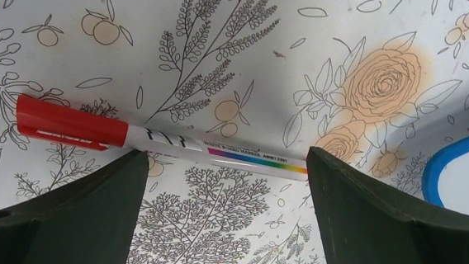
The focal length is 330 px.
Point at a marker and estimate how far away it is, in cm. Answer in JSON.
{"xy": [42, 120], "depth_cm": 12.5}
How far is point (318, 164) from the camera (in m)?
0.134
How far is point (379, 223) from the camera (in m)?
0.081
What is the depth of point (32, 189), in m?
0.150
